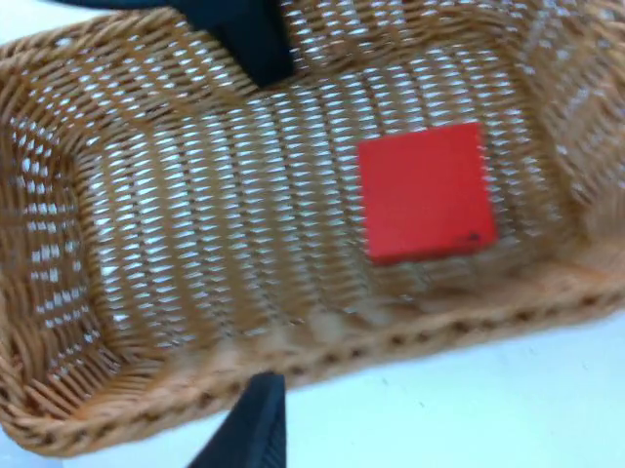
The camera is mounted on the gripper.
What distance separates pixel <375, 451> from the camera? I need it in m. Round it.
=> 0.40
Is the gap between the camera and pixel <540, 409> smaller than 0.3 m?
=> No
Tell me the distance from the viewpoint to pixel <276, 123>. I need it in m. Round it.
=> 0.43
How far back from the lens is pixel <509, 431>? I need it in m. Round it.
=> 0.40
